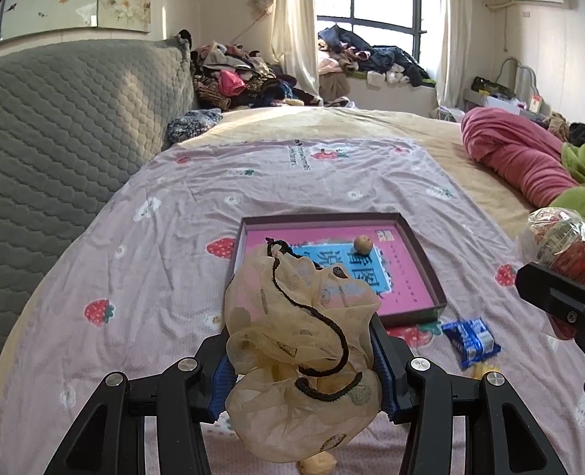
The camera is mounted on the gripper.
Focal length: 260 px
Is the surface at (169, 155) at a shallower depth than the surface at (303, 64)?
yes
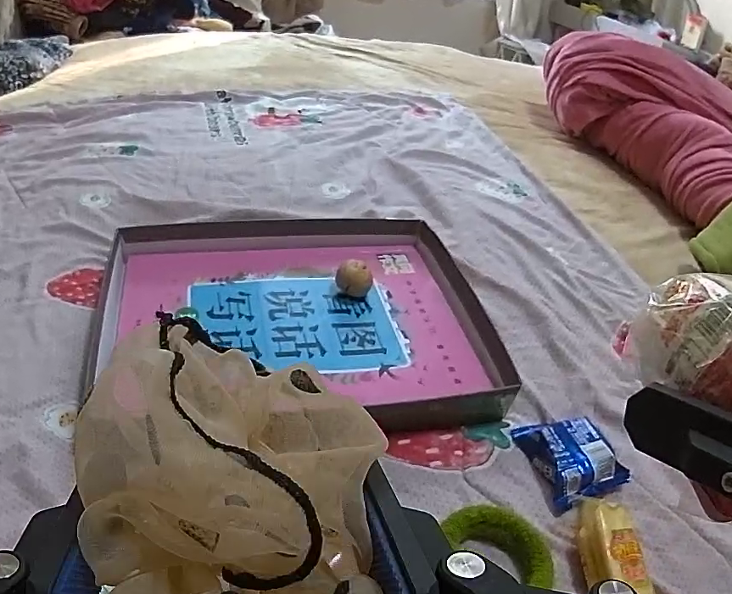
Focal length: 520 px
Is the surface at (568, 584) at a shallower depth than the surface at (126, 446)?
no
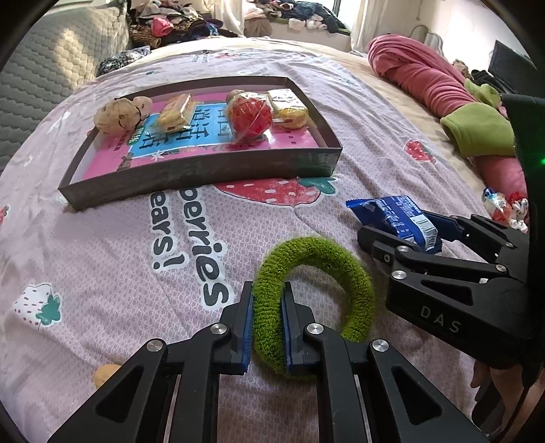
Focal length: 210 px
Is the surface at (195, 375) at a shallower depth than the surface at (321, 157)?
yes
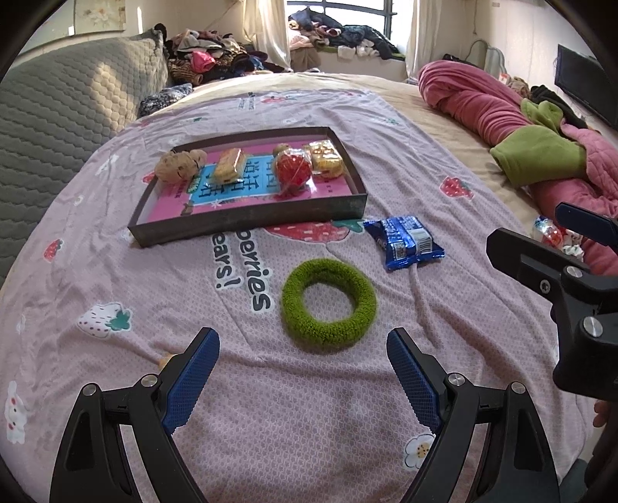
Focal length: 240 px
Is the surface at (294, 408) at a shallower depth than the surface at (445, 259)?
yes
